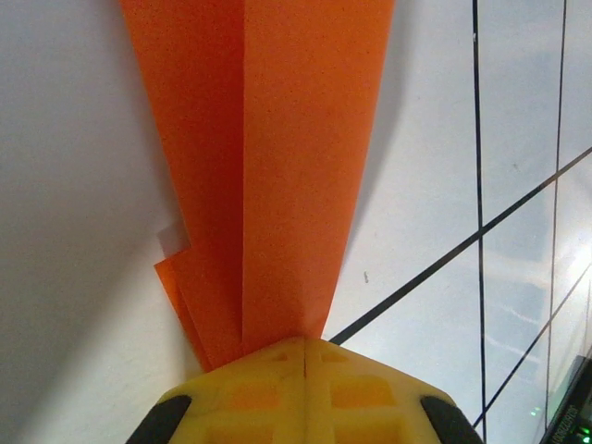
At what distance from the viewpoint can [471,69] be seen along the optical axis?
0.14 m

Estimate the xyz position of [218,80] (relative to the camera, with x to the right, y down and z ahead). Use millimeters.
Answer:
(-15, -29, 73)

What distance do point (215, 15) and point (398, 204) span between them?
75 millimetres

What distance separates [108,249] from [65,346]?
18 millimetres

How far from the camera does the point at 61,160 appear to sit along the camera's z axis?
2.25 inches

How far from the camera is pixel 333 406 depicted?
6.3 centimetres

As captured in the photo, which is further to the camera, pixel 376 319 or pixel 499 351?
pixel 499 351

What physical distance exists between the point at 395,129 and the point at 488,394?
16.0 centimetres

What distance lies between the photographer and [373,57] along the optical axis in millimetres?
98

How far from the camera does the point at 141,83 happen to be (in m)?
0.06

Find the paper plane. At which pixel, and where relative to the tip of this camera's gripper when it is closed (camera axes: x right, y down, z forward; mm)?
[287, 175], offset (-3, -46, -8)

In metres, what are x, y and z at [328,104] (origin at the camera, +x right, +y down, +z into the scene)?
(0.009, -0.029, 0.090)

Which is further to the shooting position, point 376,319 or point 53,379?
point 376,319

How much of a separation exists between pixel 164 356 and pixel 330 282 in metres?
0.05

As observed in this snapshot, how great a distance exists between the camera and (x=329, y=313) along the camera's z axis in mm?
102

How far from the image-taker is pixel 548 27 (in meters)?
0.18

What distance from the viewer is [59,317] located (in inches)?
2.36

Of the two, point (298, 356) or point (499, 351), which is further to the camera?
point (499, 351)

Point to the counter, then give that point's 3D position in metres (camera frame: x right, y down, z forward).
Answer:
(82, 231), at (-0.035, 0.001, 0.061)
